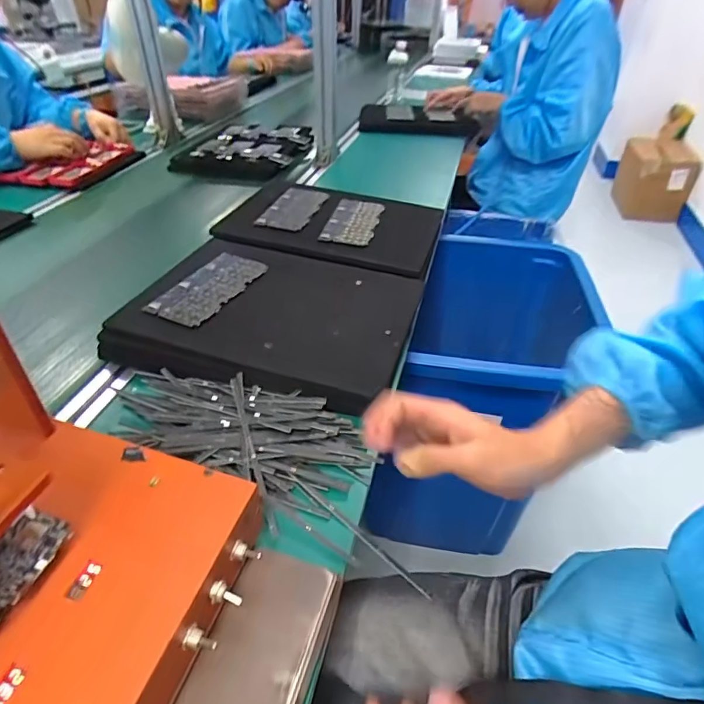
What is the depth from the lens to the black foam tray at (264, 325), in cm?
57.3
